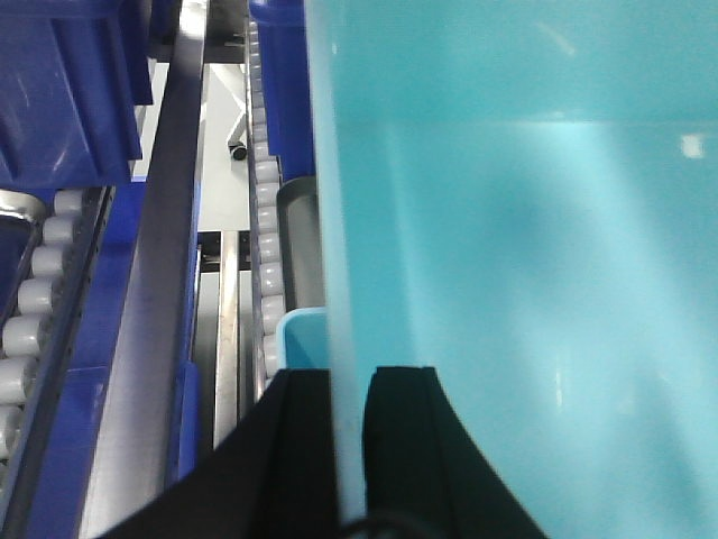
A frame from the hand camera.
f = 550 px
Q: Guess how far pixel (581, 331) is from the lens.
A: roughly 8.2 inches
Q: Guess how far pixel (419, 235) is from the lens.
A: roughly 8.8 inches
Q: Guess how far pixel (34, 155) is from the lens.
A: roughly 18.4 inches
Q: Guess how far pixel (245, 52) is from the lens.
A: roughly 32.9 inches
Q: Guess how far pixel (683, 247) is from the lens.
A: roughly 8.4 inches
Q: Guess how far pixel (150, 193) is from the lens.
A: roughly 18.2 inches
